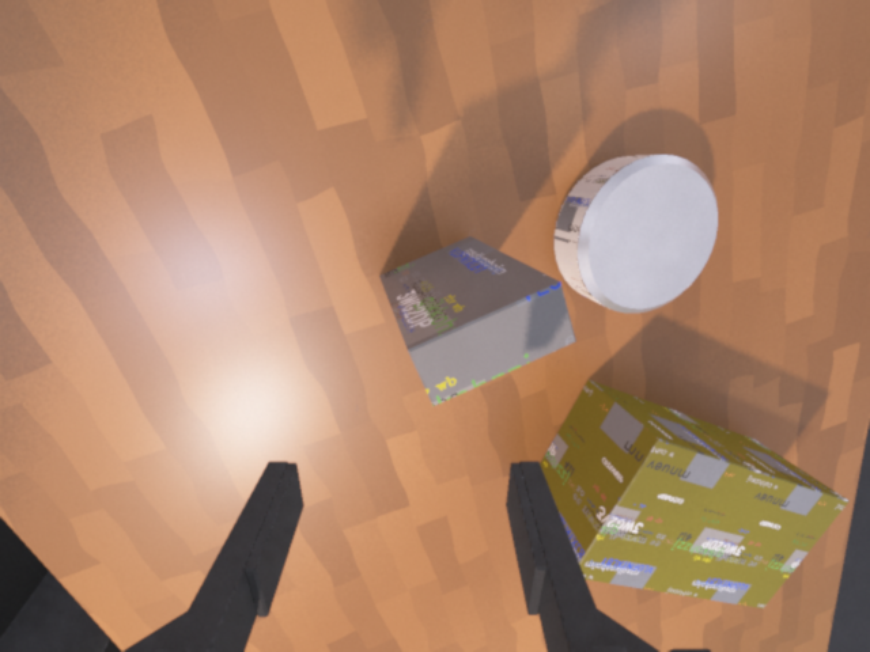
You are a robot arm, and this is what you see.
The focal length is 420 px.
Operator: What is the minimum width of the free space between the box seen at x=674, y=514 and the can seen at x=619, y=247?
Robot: Approx. 6 cm
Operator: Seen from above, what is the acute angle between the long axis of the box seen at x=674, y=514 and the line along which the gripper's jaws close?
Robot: Approx. 24 degrees
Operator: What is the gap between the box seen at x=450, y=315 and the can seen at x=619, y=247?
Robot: Approx. 4 cm
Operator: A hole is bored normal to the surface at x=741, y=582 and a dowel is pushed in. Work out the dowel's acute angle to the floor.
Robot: Approx. 90 degrees
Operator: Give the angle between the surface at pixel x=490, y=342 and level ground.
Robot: Approx. 0 degrees
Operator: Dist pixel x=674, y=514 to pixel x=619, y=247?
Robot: Approx. 16 cm
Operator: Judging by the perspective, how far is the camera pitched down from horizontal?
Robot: Approx. 67 degrees
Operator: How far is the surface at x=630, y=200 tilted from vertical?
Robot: Approx. 90 degrees
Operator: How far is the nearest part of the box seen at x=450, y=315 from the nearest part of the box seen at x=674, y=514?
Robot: Approx. 11 cm
